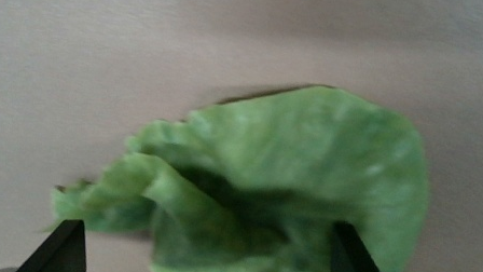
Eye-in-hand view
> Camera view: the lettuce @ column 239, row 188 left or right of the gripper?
Right.
